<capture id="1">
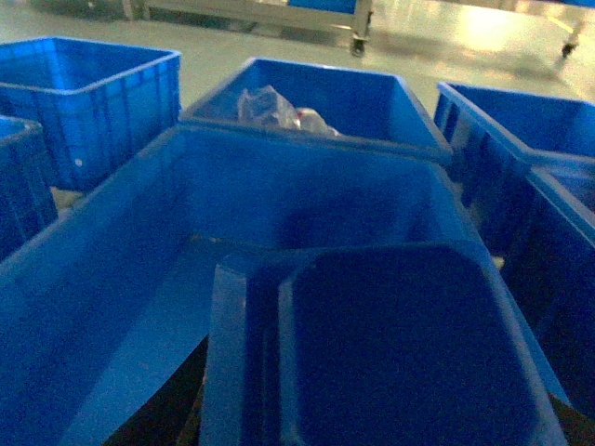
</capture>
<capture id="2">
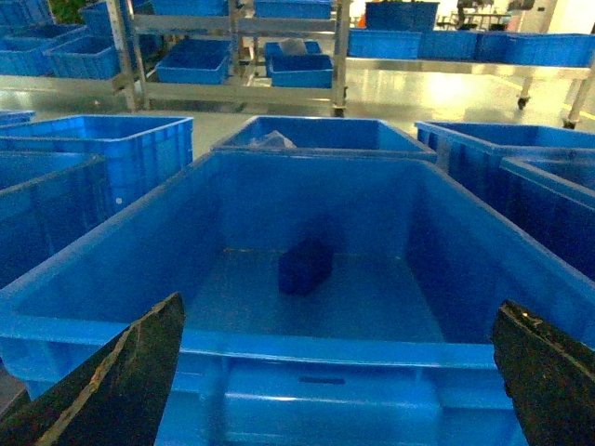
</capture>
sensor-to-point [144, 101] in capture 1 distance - 72.0 cm
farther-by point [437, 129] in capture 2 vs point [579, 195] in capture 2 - 43.7 cm
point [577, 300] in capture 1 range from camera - 36.3 cm
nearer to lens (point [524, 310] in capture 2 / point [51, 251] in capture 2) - point [524, 310] in capture 2
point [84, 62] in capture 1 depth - 86.9 cm
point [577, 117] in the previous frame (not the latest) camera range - 83.8 cm
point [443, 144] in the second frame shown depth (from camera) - 80.3 cm
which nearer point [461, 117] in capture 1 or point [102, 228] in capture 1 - point [102, 228] in capture 1
